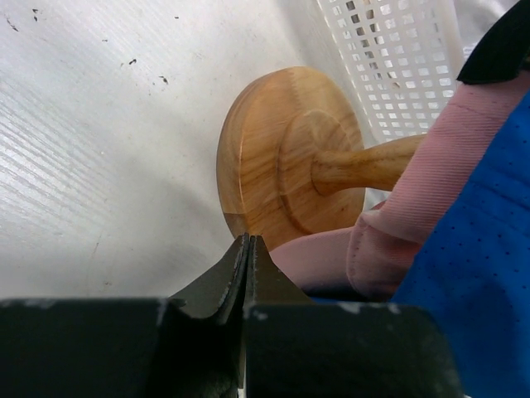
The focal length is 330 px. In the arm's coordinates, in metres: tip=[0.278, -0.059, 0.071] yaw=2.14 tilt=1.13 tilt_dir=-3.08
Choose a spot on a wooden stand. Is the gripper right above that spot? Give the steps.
Wooden stand: pixel (295, 166)
Where the gripper would land: (186, 233)
Offset right in the picture ~ 0.064 m
Offset up in the picture ~ 0.044 m
Picture right, in the arm's axes = (cos(yaw), sin(yaw)) = (cos(2.14), sin(2.14)) = (-0.539, 0.842)
Picture up, in the arm's axes = (-sin(yaw), cos(yaw)) = (-0.842, -0.539)
Move = offset right * picture right + offset up * picture up = 0.064 * (-0.539, 0.842) + 0.044 * (-0.842, -0.539) = (-0.072, 0.030) m
Goal = tip + move = (0.278, -0.059) + (-0.072, 0.030) = (0.206, -0.029) m
Distance to move = sqrt((-0.072)**2 + 0.030**2) = 0.078 m
Lined up (within 0.02 m)? 0.078 >= 0.02, so no
